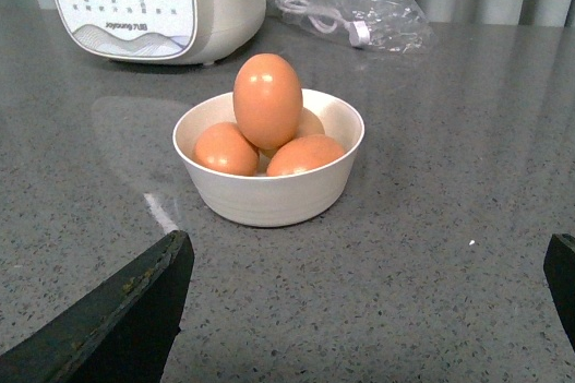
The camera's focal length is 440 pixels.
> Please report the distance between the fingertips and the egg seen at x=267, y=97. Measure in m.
0.168 m
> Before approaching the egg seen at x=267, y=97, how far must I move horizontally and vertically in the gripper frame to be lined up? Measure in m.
left by 0.043 m, then down by 0.033 m
